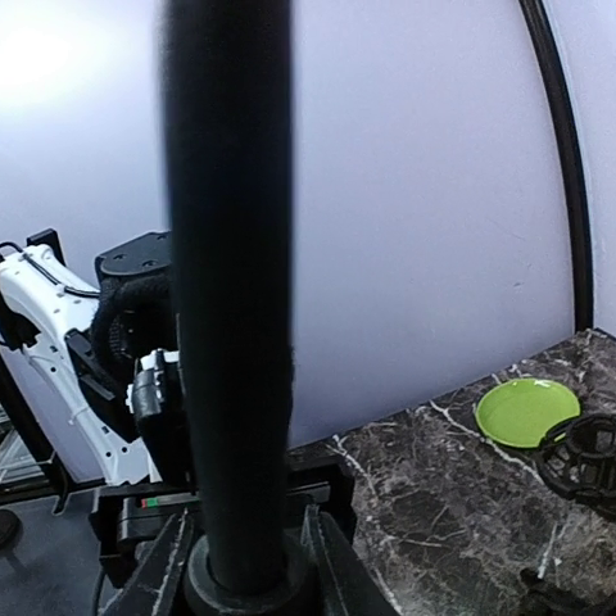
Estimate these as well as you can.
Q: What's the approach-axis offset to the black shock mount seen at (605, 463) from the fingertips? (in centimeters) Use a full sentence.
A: To be level with the black shock mount seen at (605, 463), the gripper must still advance 8.5 centimeters.
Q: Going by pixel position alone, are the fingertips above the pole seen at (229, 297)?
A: No.
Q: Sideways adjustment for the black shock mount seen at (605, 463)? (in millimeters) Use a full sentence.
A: The TCP must translate sideways to align with the black shock mount seen at (605, 463), by 233 millimeters right.
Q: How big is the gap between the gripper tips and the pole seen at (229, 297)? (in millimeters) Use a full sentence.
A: From the fingertips, the distance to the pole seen at (229, 297) comes to 73 millimeters.
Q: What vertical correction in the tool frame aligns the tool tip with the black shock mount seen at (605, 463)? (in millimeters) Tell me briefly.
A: The gripper should go 95 millimeters down.
